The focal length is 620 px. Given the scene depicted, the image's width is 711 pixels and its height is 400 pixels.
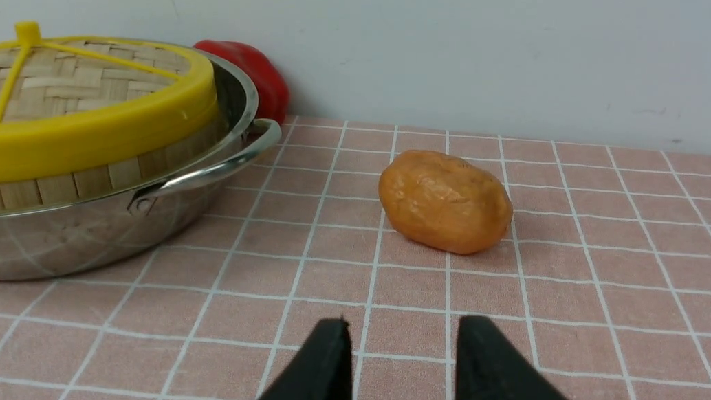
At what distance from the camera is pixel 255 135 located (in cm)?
40.0

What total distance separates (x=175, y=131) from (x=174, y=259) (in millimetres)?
78

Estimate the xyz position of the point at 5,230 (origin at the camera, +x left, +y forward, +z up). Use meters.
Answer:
(0.169, 0.312, -0.015)

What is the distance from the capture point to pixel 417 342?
32.4cm

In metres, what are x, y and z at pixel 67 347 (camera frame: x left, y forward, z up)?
(0.143, 0.318, -0.073)

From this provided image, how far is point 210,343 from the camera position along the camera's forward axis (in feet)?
1.052

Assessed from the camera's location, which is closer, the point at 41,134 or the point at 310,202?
the point at 41,134

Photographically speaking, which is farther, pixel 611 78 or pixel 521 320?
pixel 611 78

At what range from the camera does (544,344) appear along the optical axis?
0.324 metres

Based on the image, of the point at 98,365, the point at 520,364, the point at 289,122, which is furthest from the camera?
the point at 289,122

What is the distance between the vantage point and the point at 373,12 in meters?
0.497

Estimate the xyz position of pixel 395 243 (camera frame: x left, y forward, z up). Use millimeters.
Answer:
(-26, 400, -28)

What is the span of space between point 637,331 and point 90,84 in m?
0.329

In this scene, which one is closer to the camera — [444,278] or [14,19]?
[444,278]

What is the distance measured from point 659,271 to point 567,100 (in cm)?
18.6

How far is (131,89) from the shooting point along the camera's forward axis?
14.19 inches

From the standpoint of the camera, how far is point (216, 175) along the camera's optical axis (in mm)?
339

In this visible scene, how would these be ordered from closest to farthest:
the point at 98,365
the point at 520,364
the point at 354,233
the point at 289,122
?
the point at 520,364, the point at 98,365, the point at 354,233, the point at 289,122

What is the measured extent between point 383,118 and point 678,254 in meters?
0.266

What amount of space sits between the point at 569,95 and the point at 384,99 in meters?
0.155

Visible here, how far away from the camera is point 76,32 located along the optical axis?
0.551 m

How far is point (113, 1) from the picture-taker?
52.9 cm

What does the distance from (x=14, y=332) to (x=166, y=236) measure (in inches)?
3.68
